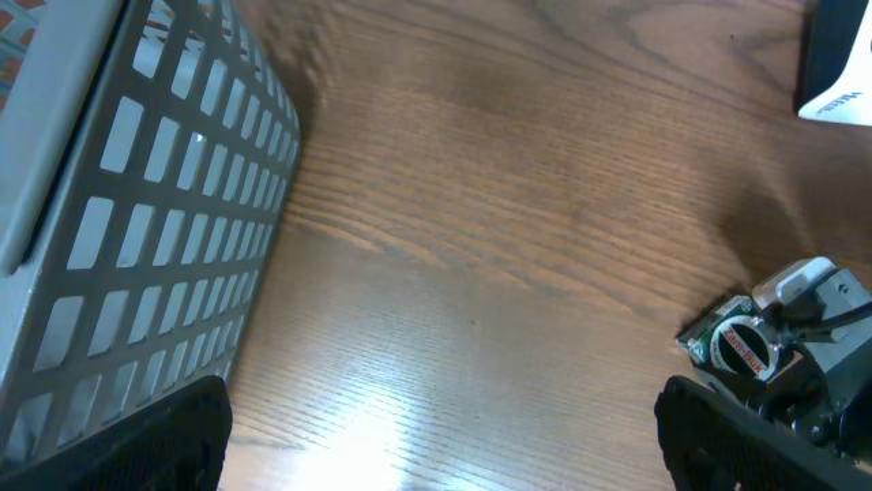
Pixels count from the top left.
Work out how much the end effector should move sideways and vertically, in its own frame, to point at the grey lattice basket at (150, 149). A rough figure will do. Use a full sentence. The alignment correction needed for the grey lattice basket at (150, 149) in the tool frame is 11 centimeters left and 3 centimeters up.
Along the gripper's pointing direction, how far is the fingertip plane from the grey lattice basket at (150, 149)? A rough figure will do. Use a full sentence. Depth-wise, along the approach, the grey lattice basket at (150, 149) lies in front of the fingers by 10 centimeters.
